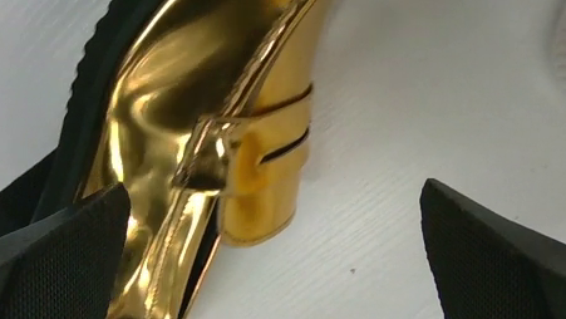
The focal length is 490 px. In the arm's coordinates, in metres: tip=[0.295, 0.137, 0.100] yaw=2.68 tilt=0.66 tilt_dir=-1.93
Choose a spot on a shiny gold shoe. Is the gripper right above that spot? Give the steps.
Shiny gold shoe: pixel (188, 108)
Going straight down, the gripper lands at: (278, 161)
Error right in the image ≈ -0.027 m
Error up in the image ≈ 0.023 m
Image right, in the arm's axes = (cos(yaw), sin(yaw)) = (cos(2.68), sin(2.68)) = (-0.895, 0.445)
Image up, in the arm's axes = (-sin(yaw), cos(yaw)) = (-0.445, -0.895)
Move = error right × image right + error up × image up = -0.027 × (-0.895, 0.445) + 0.023 × (-0.445, -0.895) = (0.014, -0.033) m
Target = tip + move = (0.295, 0.137) + (0.014, -0.033) = (0.309, 0.104) m
Distance to move = √(0.014² + (-0.033)²) = 0.036 m
Lined up (within 0.02 m)? 0.036 ≥ 0.02, so no
